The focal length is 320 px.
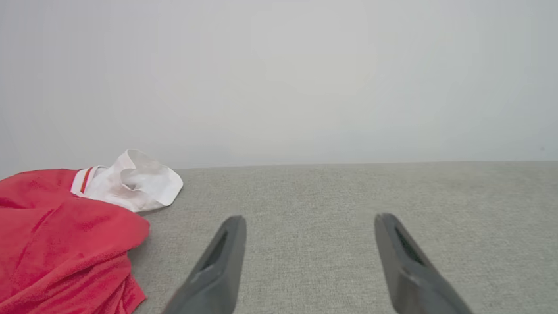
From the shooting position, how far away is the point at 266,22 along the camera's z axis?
0.571 metres

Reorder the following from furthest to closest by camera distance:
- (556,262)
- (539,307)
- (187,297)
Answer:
(556,262), (539,307), (187,297)

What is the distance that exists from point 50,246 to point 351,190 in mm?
297

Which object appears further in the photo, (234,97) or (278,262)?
(234,97)

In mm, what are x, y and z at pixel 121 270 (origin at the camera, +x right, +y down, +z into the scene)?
(-124, 90, 267)

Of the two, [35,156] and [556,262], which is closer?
[556,262]

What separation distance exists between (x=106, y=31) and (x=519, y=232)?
66.5cm

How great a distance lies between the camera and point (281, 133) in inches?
26.53

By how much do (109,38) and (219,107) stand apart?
0.693 feet

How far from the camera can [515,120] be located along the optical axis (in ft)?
2.139

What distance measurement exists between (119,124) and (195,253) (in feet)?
1.488

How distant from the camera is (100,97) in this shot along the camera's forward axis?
0.648 meters

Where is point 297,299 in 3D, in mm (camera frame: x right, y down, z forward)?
(14, 111, 251)

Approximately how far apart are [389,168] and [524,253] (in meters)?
0.207

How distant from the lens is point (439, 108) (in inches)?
25.37

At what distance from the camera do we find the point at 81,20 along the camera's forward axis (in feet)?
1.902

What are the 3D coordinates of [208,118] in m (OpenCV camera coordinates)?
(-0.136, -0.073, 0.662)

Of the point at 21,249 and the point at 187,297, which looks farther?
the point at 21,249

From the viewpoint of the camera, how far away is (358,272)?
270 mm

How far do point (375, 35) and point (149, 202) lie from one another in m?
0.459

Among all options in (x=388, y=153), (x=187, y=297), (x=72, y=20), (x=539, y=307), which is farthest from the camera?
(x=388, y=153)

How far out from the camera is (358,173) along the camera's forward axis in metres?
0.445

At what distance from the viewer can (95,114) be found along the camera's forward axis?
0.662 m
